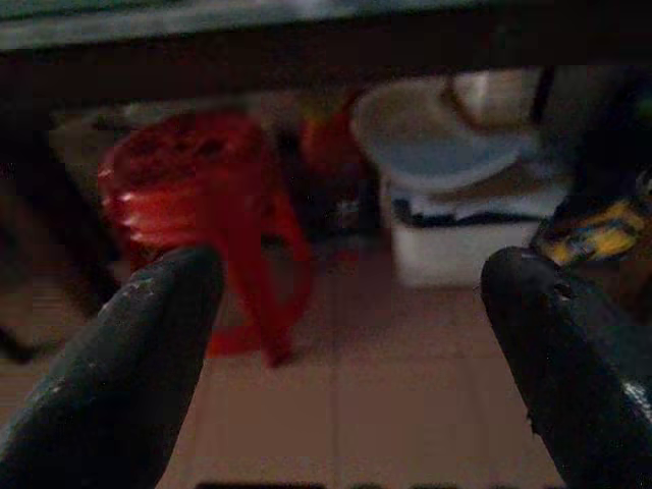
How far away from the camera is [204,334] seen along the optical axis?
0.09 m

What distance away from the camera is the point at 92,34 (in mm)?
390

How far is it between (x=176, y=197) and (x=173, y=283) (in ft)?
1.79

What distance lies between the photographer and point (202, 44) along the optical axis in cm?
40.4

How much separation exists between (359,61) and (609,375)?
0.41m

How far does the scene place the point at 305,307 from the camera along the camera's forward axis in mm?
880

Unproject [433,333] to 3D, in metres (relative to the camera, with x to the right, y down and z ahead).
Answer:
(0.218, 0.195, 0.905)

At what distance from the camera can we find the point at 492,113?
95.7 centimetres

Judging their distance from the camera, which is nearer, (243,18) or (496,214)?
(243,18)

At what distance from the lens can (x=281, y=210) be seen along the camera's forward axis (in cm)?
86.9

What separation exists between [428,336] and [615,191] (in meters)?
0.51

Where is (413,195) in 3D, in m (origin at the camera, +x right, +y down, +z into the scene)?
(0.164, -0.100, 0.852)

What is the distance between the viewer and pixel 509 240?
2.883 feet

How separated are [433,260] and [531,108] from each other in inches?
16.58

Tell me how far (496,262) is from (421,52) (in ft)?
1.25

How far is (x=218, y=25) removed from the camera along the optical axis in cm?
38.1

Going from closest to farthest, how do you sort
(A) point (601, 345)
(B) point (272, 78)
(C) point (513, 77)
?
(A) point (601, 345), (B) point (272, 78), (C) point (513, 77)

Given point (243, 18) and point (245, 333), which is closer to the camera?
point (243, 18)

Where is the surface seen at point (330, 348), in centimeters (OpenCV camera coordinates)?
(-0.5, 22.5, 89.4)

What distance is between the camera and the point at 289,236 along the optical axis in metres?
0.93

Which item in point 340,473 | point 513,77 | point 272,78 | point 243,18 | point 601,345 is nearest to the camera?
point 601,345

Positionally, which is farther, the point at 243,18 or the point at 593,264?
the point at 593,264

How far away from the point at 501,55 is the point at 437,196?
0.43 meters
